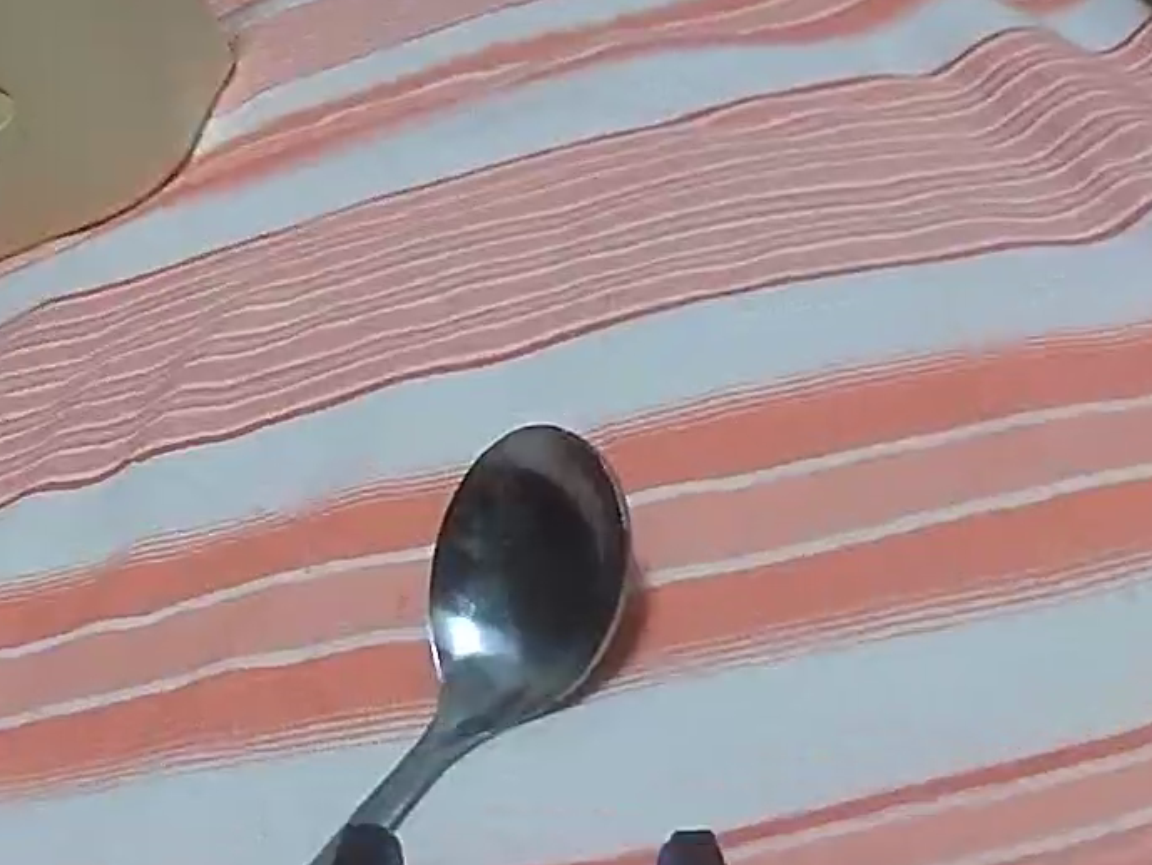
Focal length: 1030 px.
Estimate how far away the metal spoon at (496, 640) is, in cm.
15.2
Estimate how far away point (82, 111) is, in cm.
28.4
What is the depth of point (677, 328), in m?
0.197
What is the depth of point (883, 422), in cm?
16.9
